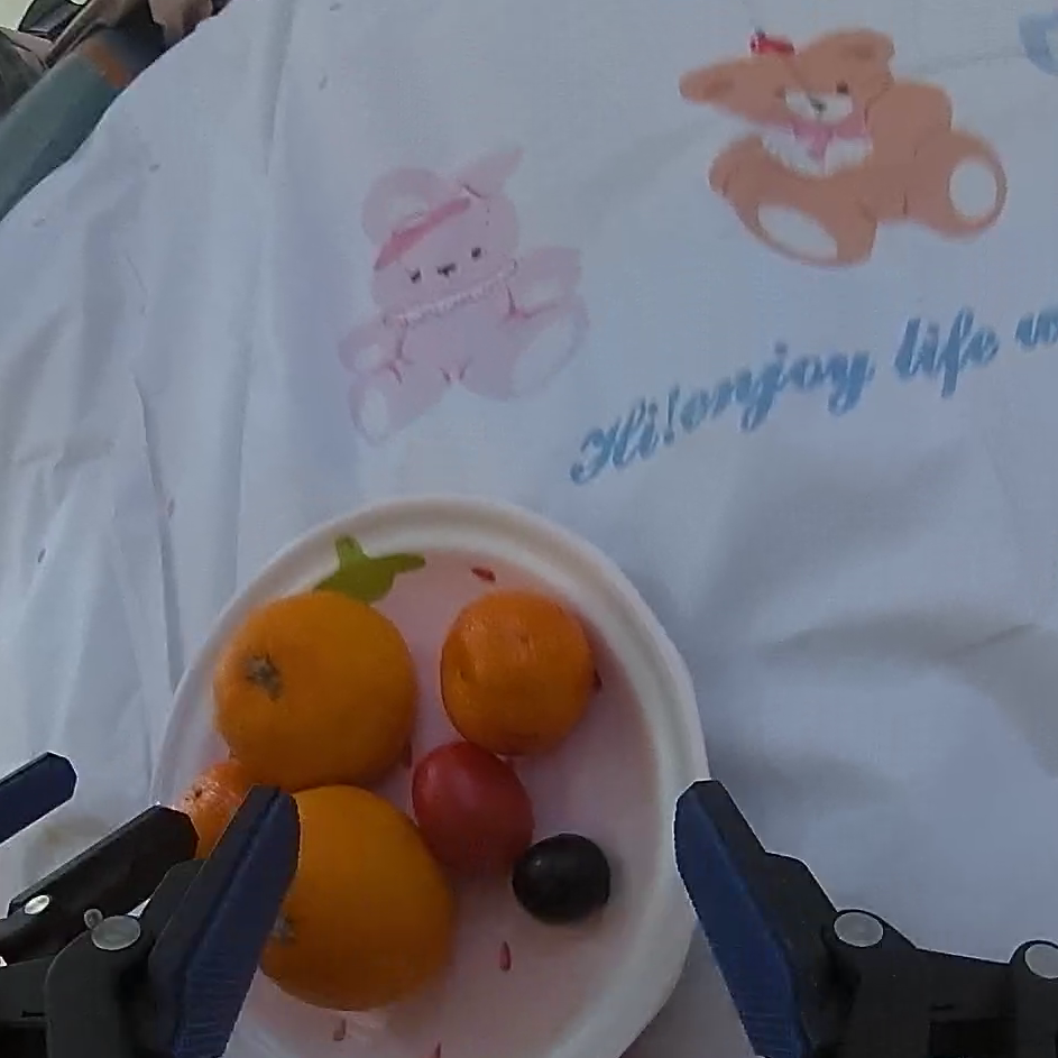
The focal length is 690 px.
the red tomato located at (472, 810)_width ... 3.2 centimeters
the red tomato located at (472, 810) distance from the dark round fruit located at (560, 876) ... 2.8 centimeters
